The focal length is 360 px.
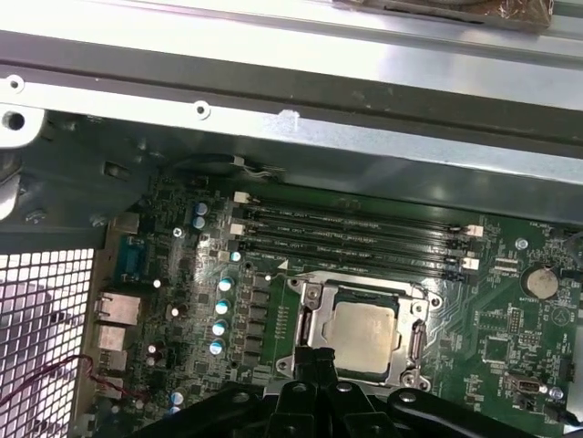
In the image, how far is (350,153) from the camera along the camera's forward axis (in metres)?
0.096

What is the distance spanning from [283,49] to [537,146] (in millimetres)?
217

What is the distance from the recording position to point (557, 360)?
9.34 inches

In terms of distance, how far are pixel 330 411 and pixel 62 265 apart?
148 mm

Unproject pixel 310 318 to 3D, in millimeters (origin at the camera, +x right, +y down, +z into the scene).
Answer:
(13, 62, 234)

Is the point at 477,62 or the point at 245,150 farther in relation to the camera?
the point at 477,62

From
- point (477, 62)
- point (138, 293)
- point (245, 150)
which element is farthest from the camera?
point (477, 62)

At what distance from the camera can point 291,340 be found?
0.239 m

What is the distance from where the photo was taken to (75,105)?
94 millimetres

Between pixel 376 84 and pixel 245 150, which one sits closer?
pixel 376 84

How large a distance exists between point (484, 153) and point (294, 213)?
0.155m

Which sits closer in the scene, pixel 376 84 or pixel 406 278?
pixel 376 84

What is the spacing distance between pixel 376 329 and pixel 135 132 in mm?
179

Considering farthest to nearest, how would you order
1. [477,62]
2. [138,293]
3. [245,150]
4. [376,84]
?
[477,62], [138,293], [245,150], [376,84]

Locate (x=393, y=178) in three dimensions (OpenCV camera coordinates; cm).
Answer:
(5.2, -2.2, 18.1)

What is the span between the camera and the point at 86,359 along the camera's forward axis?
0.686 feet

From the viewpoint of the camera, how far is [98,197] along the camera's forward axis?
6.30 inches

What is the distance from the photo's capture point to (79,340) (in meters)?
0.203

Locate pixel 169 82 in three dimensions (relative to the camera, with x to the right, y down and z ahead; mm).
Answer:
(-31, -36, 93)

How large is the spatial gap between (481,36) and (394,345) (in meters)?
0.233

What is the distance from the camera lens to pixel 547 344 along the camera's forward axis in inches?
9.35

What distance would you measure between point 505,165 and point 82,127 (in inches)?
5.44

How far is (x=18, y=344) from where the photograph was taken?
15.5 cm
